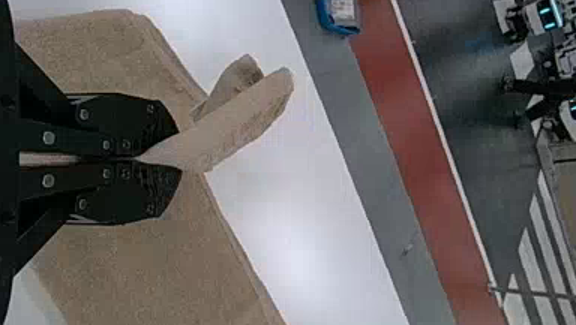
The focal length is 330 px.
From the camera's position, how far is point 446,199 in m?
2.80

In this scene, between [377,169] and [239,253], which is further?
[377,169]

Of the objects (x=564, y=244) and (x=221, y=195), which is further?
(x=564, y=244)

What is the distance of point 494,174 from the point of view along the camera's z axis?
11.995ft

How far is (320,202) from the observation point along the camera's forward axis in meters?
0.49

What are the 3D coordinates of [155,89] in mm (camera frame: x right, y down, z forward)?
(-141, -78, 343)

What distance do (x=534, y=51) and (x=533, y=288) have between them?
5581mm

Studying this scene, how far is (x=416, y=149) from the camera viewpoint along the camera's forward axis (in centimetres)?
264.8

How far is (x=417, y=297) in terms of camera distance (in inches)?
91.18

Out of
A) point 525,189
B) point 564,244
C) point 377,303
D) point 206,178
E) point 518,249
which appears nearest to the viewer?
point 206,178

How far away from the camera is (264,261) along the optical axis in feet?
1.33

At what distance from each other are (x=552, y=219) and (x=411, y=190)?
4183mm

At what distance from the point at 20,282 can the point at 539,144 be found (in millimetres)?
6860

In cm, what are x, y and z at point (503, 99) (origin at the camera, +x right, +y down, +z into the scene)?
(305.8, -89.6, 453.7)

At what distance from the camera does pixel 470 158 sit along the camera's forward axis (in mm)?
3258

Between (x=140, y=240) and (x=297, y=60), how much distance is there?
34.3 cm

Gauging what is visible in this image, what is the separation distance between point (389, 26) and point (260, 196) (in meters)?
2.62

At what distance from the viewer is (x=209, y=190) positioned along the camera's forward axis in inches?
14.10

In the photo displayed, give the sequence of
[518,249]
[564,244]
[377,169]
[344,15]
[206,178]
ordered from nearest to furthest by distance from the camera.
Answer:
[206,178] < [344,15] < [377,169] < [518,249] < [564,244]

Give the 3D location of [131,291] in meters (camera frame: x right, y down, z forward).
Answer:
(-0.141, 0.116, 0.293)

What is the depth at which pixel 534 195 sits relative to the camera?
4.68m

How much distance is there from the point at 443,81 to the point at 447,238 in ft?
4.95

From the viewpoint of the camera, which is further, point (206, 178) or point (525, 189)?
point (525, 189)
